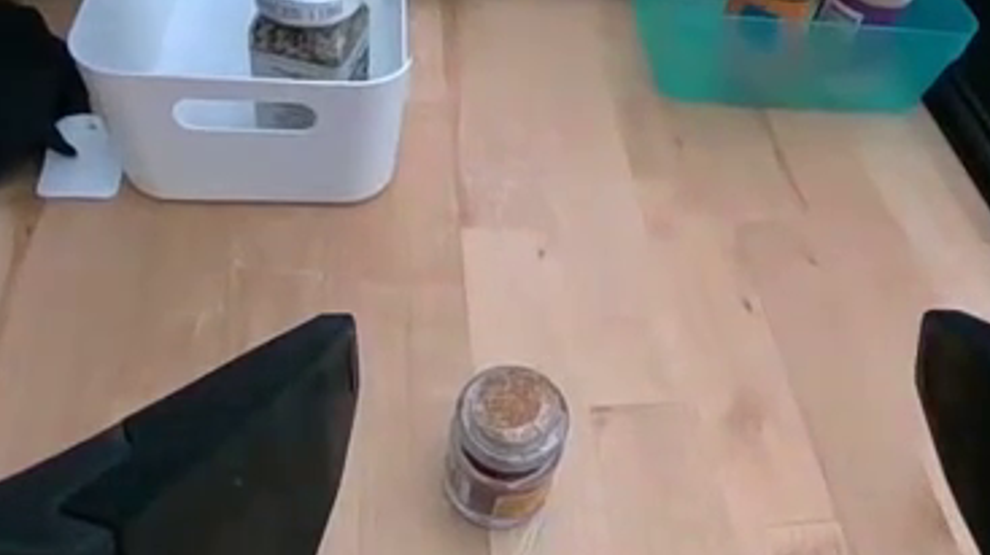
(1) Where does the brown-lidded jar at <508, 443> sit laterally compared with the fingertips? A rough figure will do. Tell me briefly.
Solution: About 1in to the left.
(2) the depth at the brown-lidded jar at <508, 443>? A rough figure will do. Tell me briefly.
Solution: Around 11in.
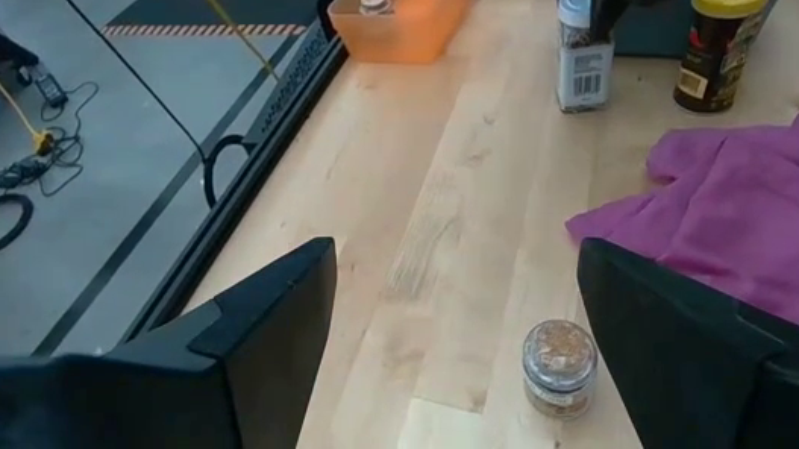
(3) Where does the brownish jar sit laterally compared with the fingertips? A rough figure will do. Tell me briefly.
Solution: About 3in to the right.
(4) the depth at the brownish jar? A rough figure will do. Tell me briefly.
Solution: Around 10in.
